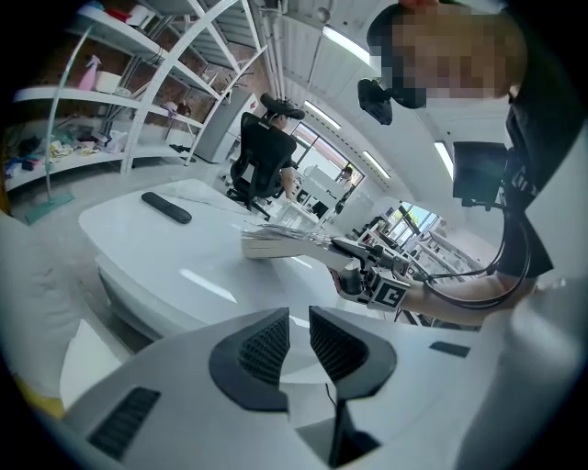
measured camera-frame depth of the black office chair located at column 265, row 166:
106.7 centimeters
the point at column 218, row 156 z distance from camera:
202.6 centimeters
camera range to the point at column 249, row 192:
118.6 centimeters
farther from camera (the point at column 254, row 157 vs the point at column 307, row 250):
The point at column 254, row 157
